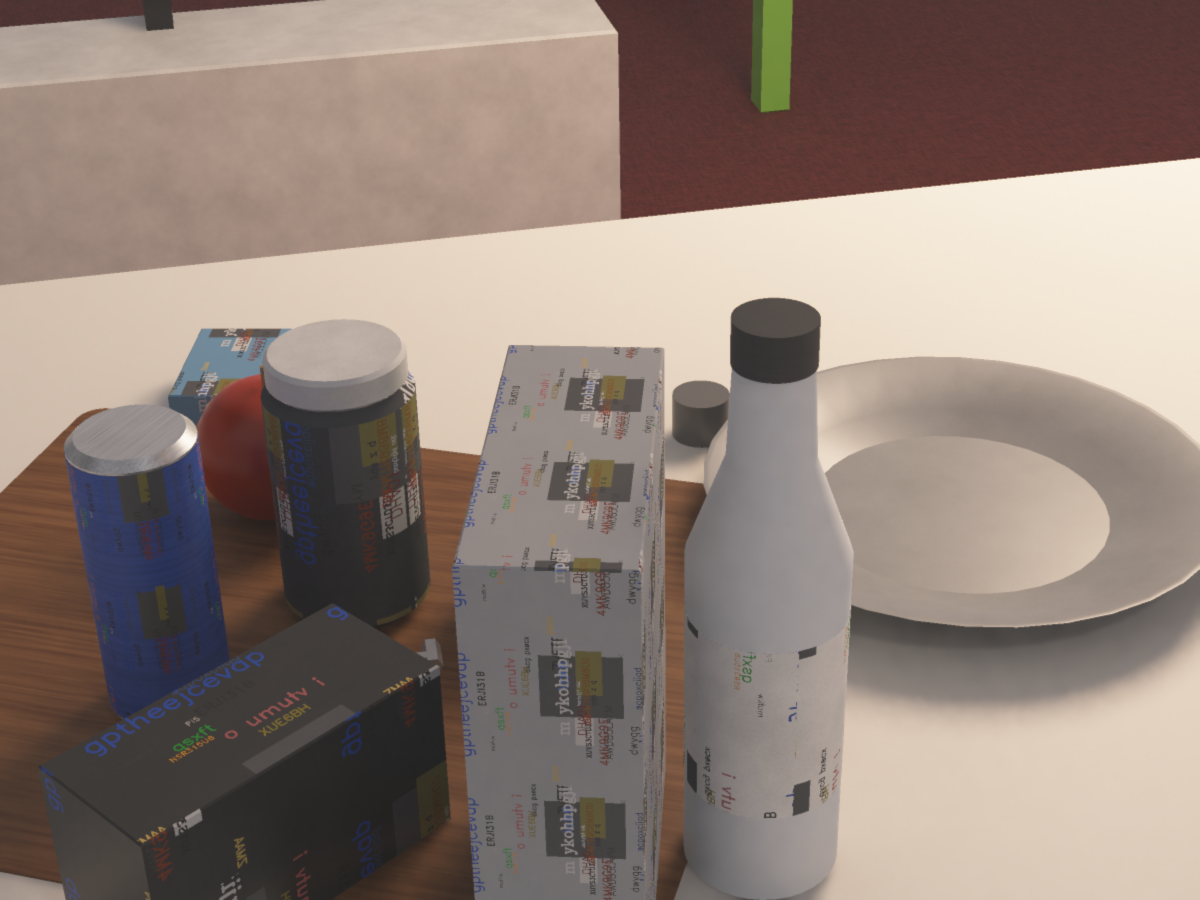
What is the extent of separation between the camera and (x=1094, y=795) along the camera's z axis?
792 mm

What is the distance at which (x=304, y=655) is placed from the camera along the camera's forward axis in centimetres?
75.2

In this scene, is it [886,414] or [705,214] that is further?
[705,214]

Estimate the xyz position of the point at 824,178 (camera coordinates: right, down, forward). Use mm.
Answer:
(342, -414, 2990)

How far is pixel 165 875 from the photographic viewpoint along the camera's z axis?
674 millimetres

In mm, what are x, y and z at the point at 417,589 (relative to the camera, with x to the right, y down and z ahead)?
(-84, 64, 900)

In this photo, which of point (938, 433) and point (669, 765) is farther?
point (938, 433)

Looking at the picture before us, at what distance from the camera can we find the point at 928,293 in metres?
1.192

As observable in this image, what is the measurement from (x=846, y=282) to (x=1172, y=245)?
217 mm

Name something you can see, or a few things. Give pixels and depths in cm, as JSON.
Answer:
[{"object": "can", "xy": [147, 551], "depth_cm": 78.8}, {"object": "bottle", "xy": [766, 626], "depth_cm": 67.8}]

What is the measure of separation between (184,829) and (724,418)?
44.2 centimetres

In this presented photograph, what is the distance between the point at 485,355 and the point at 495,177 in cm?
143.7

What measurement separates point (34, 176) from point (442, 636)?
168.9 cm

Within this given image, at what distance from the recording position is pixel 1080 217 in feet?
4.215

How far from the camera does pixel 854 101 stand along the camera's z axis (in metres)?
3.272

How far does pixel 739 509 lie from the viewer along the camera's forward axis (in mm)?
670

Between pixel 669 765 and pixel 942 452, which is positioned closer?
pixel 669 765

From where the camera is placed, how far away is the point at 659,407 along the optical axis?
68.2 cm
